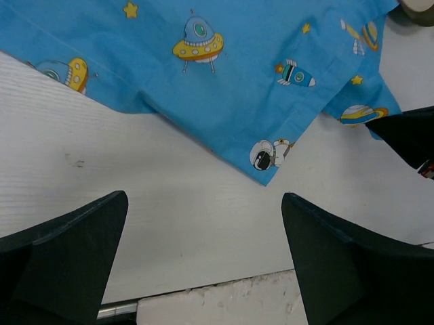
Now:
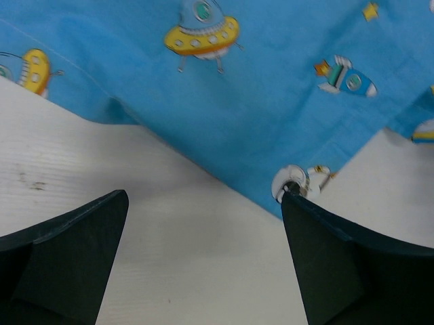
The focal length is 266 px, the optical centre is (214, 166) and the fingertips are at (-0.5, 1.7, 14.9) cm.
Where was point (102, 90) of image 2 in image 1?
[129, 86]
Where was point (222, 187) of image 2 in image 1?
[216, 158]
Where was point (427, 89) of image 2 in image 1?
[349, 80]
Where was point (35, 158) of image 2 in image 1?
[77, 141]
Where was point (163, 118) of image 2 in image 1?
[174, 106]
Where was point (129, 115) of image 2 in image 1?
[149, 105]
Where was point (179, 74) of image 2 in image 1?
[183, 74]
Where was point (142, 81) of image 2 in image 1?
[157, 79]
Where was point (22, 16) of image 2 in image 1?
[69, 34]
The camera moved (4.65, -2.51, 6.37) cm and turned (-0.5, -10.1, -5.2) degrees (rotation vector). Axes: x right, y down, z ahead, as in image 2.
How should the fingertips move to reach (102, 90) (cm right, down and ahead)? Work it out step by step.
Same point in image 1: (129, 86)
Lens distortion: small
With the camera's turn undone = (129, 86) rotated by (0.5, 10.1, 5.2) degrees = (186, 81)
Parallax in x = 186 - 102 = 84 px
Pixels from centre = 186 - 214 = -28 px
Depth = (focal length · move right - pixels from centre · move ahead) / parallax = (266 · 4.65 - (-28) · 6.37) / 84 = (1236.9 - (-178.36)) / 84 = 1415.26 / 84 = 16.8 cm
Right of the camera = (x - centre x) · depth / focal length = (102 - 214) · 16.8 / 266 = -7.1 cm
Down from the camera = (y - centre y) · depth / focal length = (90 - 166) · 16.8 / 266 = -4.8 cm
From the fingertips = (right, down, depth) - fingertips = (-7.1, -4.8, 16.8) - (-0.5, 1.7, 14.9) = (-6.6, -6.5, 1.9) cm
Between the fingers? no
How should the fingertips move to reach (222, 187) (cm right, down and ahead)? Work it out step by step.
Same point in image 1: (216, 158)
Lens distortion: small
With the camera's turn undone = (216, 158) rotated by (0.5, 10.1, 5.2) degrees = (264, 158)
Parallax in x = 264 - 222 = 42 px
Pixels from centre = 264 - 214 = 50 px
Depth = (focal length · move right - pixels from centre · move ahead) / parallax = (266 · 4.65 - 50 · 6.37) / 42 = (1236.9 - 318.5) / 42 = 918.4 / 42 = 21.9 cm
Right of the camera = (x - centre x) · depth / focal length = (222 - 214) · 21.9 / 266 = 0.7 cm
Down from the camera = (y - centre y) · depth / focal length = (187 - 166) · 21.9 / 266 = 1.7 cm
From the fingertips = (right, down, depth) - fingertips = (0.7, 1.7, 21.9) - (-0.5, 1.7, 14.9) = (1.2, 0.0, 7.0) cm
Between the fingers? no
